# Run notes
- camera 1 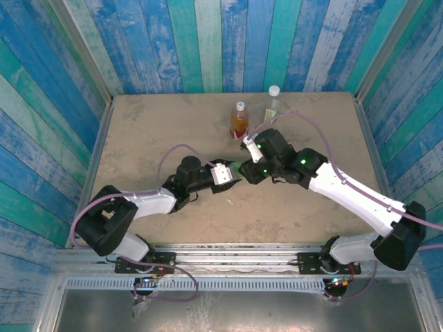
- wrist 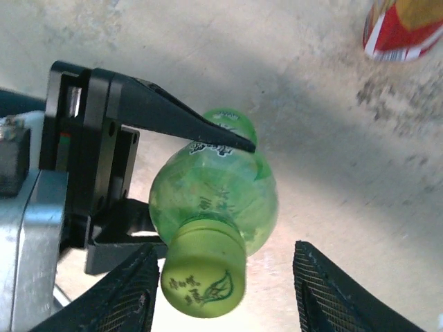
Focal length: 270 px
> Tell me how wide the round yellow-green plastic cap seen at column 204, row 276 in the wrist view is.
1.1 inches
